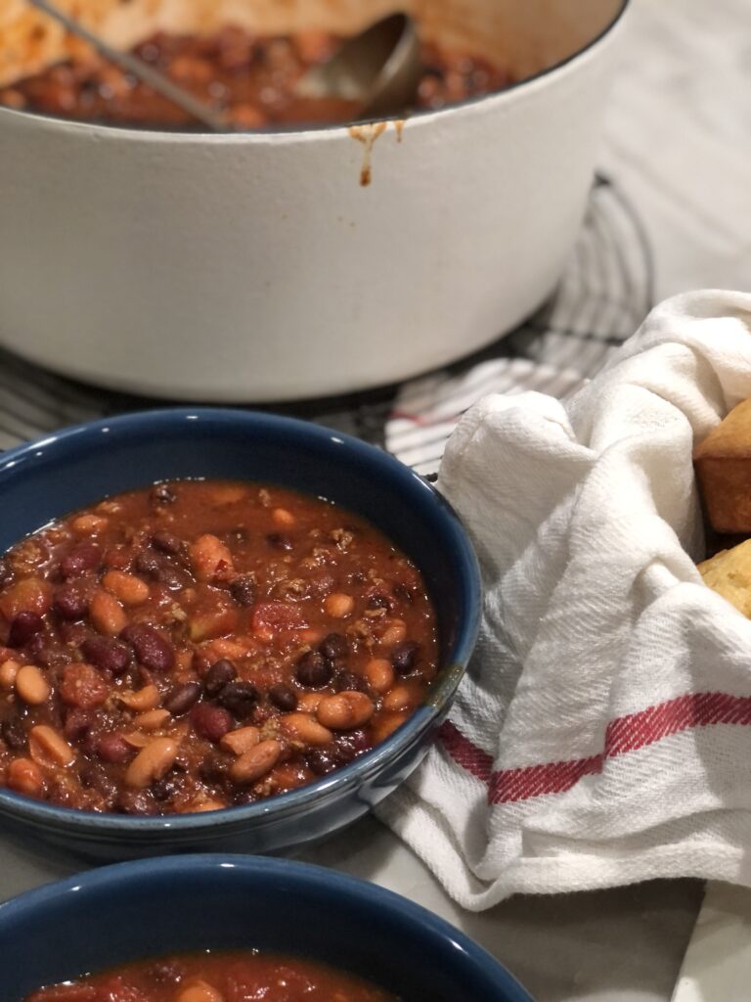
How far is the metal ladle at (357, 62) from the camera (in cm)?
67.4
